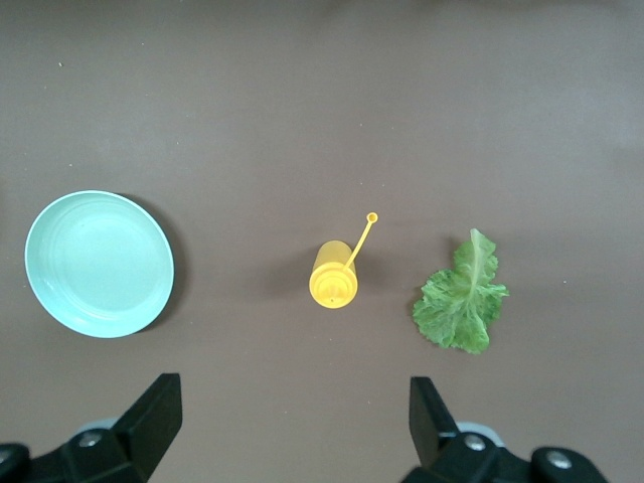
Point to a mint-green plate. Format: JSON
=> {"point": [99, 264]}
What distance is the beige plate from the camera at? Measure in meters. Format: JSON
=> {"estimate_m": null}
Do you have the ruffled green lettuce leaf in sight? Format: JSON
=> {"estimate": true}
